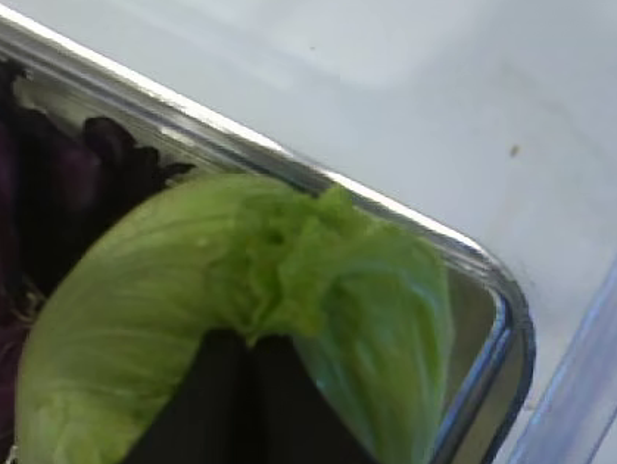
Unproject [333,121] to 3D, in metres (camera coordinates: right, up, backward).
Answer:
(0.007, 0.029, -0.188)

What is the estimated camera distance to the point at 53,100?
0.535 feet

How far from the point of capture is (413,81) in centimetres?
18.8

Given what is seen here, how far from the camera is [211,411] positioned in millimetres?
91

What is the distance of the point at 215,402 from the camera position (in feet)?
0.305

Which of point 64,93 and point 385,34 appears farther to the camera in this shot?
point 385,34

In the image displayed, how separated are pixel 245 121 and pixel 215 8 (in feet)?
0.100

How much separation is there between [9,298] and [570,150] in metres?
0.141

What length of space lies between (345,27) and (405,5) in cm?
1.6

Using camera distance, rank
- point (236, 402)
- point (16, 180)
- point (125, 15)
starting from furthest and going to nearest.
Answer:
point (125, 15)
point (16, 180)
point (236, 402)

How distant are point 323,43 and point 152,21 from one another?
0.045 metres

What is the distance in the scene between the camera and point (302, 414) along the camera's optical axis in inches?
3.58

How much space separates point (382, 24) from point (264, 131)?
0.135ft

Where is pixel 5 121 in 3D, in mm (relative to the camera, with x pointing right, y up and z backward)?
(-64, 23, -148)

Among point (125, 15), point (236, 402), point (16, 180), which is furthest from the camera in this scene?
point (125, 15)

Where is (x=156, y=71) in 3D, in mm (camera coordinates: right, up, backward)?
(-40, 42, -183)

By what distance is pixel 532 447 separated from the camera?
0.658 ft

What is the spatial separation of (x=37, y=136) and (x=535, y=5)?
0.128 metres

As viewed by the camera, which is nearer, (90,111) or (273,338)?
(273,338)

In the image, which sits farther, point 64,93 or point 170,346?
point 64,93

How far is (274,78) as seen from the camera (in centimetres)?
18.6

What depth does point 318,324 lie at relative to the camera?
117 millimetres

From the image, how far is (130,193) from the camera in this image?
0.538 feet
